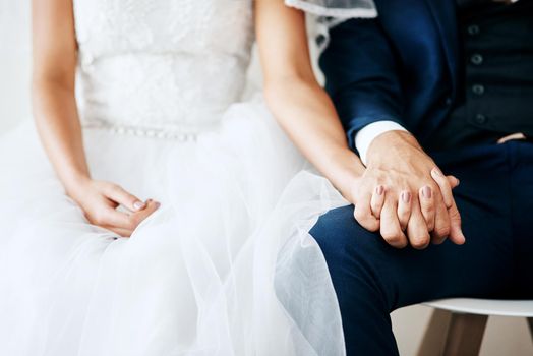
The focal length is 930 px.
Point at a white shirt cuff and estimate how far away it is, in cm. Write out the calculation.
Location: (373, 133)
Opposite edges: (356, 147), (394, 121)
Apparent span = √((394 - 356)² + (147 - 121)²) = 46 px
Actual span ≈ 7.6 cm
Distance = focal length · actual span / apparent span = 930 · 7.6 / 46 = 153.7 cm
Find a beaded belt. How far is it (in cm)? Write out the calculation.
Location: (145, 131)
Opposite edges: (82, 125), (196, 137)
Apparent span = √((196 - 82)² + (137 - 125)²) = 115 px
Actual span ≈ 21.3 cm
Distance = focal length · actual span / apparent span = 930 · 21.3 / 115 = 172.3 cm
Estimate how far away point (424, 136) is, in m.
1.708
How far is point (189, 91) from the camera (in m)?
1.720
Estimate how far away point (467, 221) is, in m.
1.473
